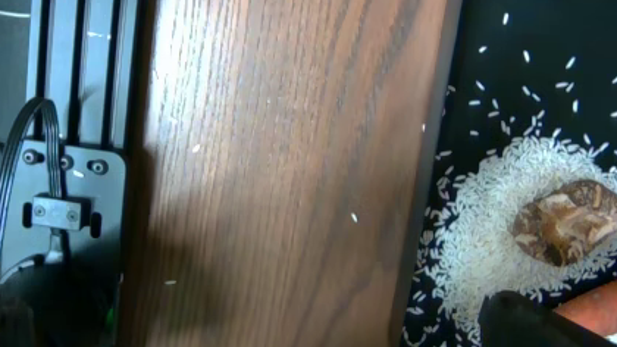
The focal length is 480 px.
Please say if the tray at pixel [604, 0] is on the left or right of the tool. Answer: right
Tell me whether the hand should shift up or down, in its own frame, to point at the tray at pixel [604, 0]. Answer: up
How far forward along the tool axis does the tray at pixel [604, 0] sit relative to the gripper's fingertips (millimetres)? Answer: 210 mm
